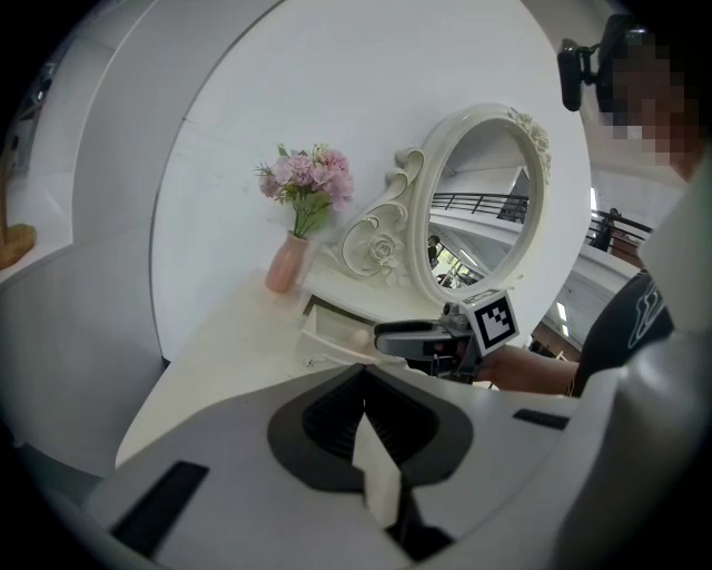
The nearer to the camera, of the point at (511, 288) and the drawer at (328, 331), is the drawer at (328, 331).
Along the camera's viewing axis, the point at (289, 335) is 271mm out.
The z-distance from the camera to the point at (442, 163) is 304mm.
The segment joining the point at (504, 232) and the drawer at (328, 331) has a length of 4462mm.
